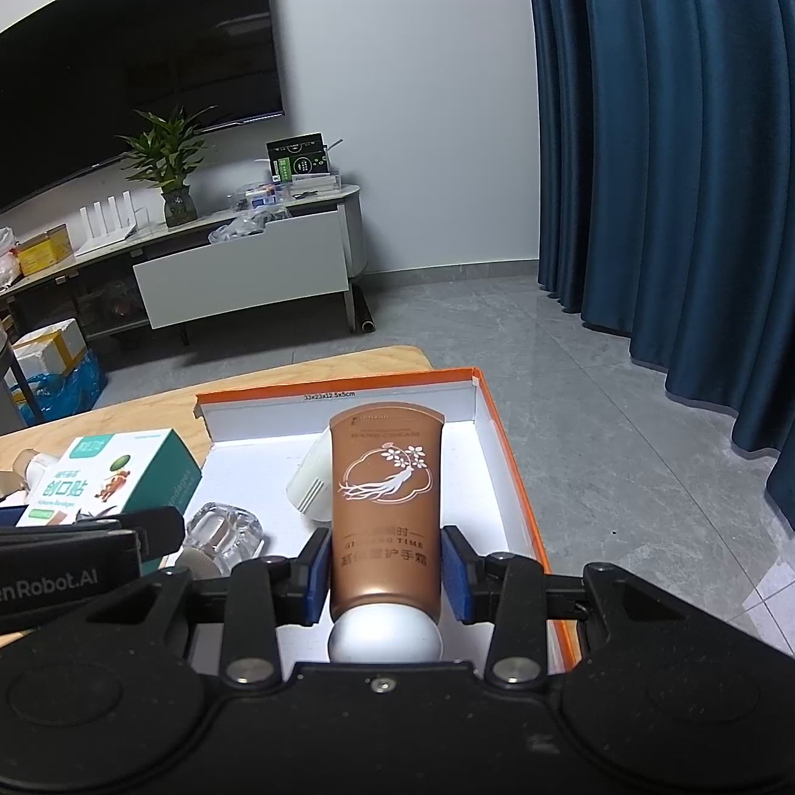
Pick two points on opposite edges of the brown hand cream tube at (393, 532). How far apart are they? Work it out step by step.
Real size ≈ 3.2 cm
Endpoints: (332, 532), (439, 533)
Apparent size = √((439 − 332)² + (533 − 532)²) = 107 px
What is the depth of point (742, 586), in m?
0.554
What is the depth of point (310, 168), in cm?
133.4
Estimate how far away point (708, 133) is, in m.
0.612
